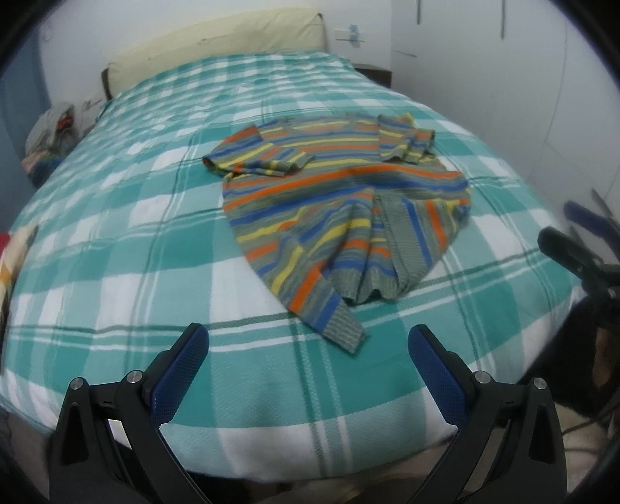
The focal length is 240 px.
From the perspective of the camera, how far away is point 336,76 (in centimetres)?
85.0

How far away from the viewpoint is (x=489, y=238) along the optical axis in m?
0.246

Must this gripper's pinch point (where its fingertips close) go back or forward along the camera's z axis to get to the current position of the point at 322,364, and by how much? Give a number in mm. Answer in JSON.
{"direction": "forward", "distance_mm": 46}

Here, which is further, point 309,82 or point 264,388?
point 309,82

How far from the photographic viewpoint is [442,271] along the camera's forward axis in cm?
22.2

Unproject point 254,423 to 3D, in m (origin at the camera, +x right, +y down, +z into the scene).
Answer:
(-0.040, 0.128, 0.146)

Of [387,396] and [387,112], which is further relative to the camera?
[387,112]

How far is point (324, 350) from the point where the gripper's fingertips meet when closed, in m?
0.069

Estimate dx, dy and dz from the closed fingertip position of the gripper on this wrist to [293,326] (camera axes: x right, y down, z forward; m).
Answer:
(-0.012, 0.025, 0.067)

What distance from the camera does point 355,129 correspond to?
0.419 metres

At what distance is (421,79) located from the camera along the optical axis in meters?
1.235

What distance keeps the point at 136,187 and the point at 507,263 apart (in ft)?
2.018

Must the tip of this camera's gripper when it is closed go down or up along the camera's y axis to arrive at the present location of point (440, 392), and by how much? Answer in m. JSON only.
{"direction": "down", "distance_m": 0.019}

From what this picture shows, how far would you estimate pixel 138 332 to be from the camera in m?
0.189

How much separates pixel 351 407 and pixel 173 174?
17.27 inches

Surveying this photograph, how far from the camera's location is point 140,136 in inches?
22.31

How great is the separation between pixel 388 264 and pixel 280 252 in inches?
4.11

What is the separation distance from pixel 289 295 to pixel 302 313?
0.062 ft

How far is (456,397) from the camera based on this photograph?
60 millimetres

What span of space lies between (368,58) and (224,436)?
7.377 feet

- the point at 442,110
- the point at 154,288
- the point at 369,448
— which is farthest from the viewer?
the point at 442,110

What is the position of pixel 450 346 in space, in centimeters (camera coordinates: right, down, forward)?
(13.0, 8.2, 17.7)

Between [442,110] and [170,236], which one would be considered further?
[442,110]

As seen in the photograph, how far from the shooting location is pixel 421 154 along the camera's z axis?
0.356 m

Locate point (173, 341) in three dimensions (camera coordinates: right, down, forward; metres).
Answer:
(-0.124, 0.080, 0.187)

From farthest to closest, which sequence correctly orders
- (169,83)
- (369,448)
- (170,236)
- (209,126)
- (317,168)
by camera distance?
(169,83), (209,126), (317,168), (170,236), (369,448)

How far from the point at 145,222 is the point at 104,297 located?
13.1cm
